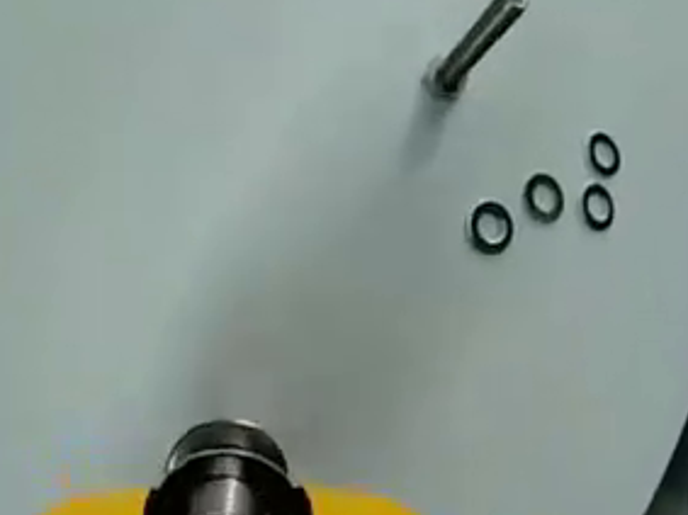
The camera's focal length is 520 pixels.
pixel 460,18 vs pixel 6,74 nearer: pixel 6,74
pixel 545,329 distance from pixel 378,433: 0.077 meters
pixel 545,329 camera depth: 0.191 meters
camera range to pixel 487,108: 0.195 meters
